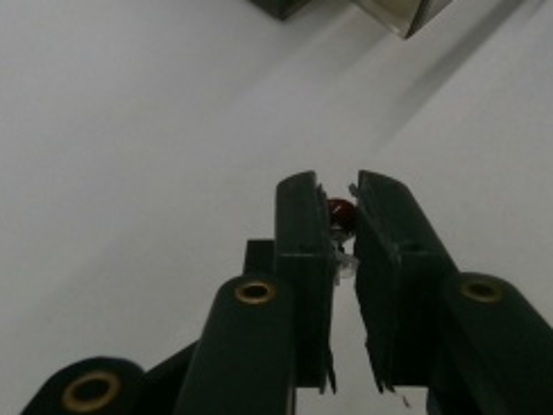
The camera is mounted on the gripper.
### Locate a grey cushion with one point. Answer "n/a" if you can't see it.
n/a

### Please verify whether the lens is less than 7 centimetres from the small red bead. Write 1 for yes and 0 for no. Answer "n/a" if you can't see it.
0

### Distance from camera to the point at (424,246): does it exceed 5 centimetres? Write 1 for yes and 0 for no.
1

